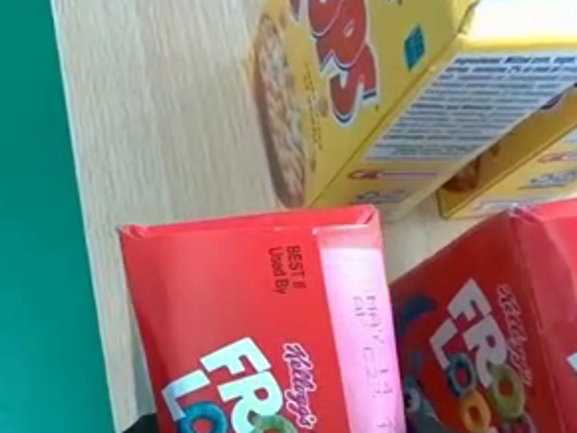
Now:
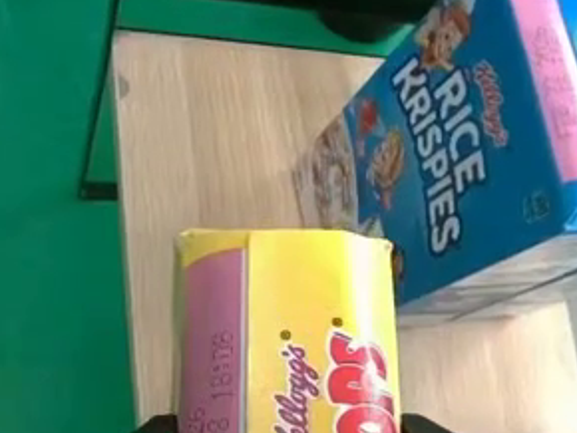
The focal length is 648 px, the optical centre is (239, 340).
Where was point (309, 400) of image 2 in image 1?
moved
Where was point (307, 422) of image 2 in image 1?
moved
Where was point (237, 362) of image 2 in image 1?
moved
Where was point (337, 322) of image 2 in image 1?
moved
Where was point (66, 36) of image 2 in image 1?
out of view
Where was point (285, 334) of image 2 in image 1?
moved
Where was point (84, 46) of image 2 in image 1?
out of view
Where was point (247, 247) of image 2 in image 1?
moved
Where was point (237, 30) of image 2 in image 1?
out of view
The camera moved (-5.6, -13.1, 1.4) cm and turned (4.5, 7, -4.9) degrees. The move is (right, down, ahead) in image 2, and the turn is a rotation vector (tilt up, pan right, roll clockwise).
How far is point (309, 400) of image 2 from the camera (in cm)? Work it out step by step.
Same point in image 1: it moved, so can't triangulate
Estimated depth: about 9.3 cm
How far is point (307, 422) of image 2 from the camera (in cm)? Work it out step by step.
Same point in image 1: it moved, so can't triangulate
Estimated depth: about 9.3 cm
